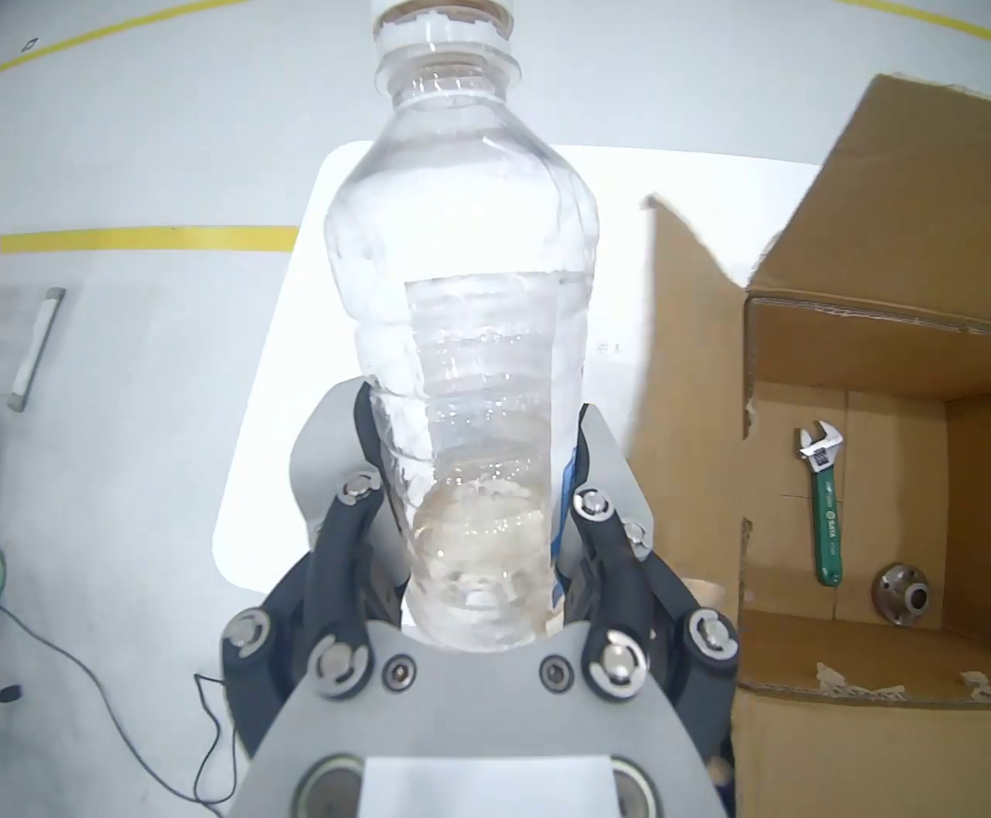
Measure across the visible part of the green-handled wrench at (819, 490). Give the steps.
Physical span: about 15.5 cm
Edge pixels: (819, 421), (819, 582)
Apparent span = 582 - 421 = 161 px
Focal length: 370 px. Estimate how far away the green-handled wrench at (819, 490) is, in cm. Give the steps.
Depth = focal length * physical span / apparent span = 370 * 15.5 / 161 = 35.6 cm
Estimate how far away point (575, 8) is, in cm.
134.7
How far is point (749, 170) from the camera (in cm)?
43.5
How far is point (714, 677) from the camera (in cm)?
6.5
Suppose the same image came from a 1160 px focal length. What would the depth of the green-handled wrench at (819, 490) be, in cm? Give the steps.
Depth = focal length * physical span / apparent span = 1160 * 15.5 / 161 = 111.7 cm
